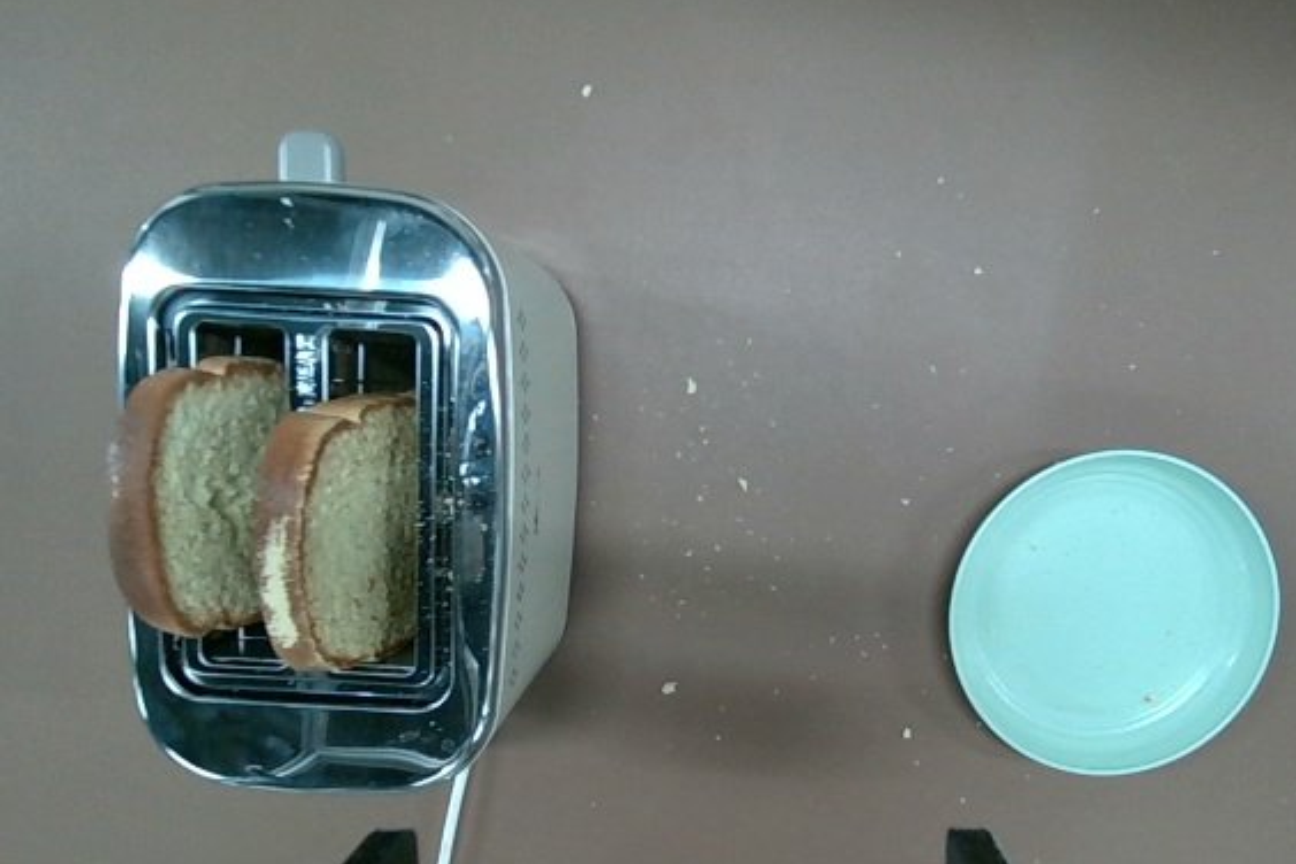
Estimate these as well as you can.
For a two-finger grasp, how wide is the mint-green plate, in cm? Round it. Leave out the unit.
20
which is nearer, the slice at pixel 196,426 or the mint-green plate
slice
